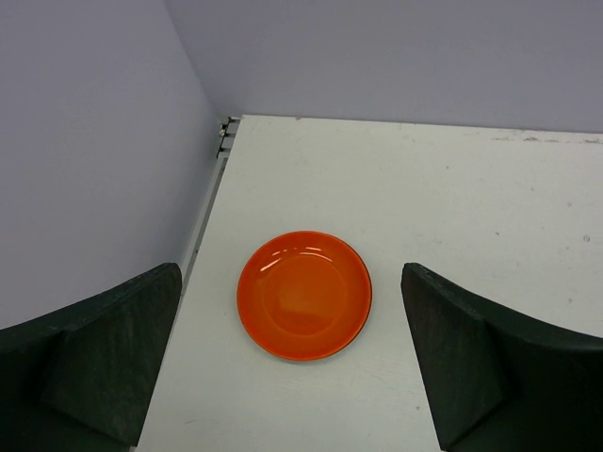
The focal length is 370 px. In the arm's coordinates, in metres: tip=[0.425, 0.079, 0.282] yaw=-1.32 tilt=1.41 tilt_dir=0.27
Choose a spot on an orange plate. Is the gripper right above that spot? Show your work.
Orange plate: at (304, 294)
Spot straight below the gripper: (331, 375)
Gap right in the image ≈ -0.026 m
Gap up in the image ≈ 0.087 m
Image right, in the arm's axes = (cos(yaw), sin(yaw)) = (cos(-1.32), sin(-1.32)) = (0.248, -0.969)
Image up, in the arm's axes = (-sin(yaw), cos(yaw)) = (0.969, 0.248)
Move = gap right · image right + gap up · image up = -0.026 · (0.248, -0.969) + 0.087 · (0.969, 0.248) = (0.078, 0.047) m
New position = tip + move = (0.425, 0.079) + (0.078, 0.047) = (0.503, 0.126) m
Length of the move = √(0.078² + 0.047²) = 0.091 m
Lined up (within 0.02 m)? 0.091 ≥ 0.02, so no
